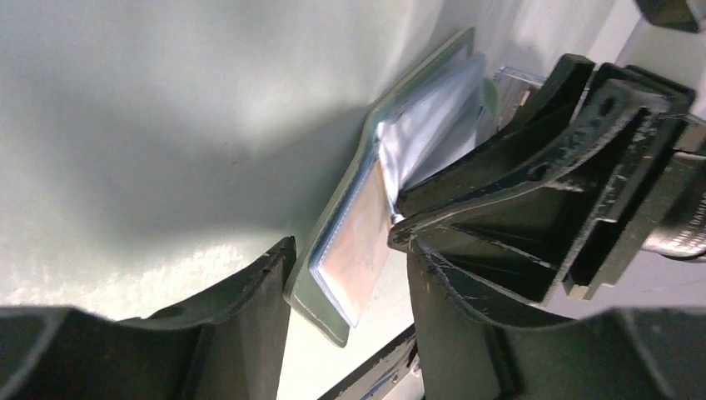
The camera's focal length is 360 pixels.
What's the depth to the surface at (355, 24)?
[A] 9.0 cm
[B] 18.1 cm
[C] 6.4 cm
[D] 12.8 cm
D
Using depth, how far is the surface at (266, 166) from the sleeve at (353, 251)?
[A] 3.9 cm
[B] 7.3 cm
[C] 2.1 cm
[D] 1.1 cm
B
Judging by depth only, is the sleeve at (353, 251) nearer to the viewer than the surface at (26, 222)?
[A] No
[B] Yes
A
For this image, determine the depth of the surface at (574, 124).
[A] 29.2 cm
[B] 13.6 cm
B
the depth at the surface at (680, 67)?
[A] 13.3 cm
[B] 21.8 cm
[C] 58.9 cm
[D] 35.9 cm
A
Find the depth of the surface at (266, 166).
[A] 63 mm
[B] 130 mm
B
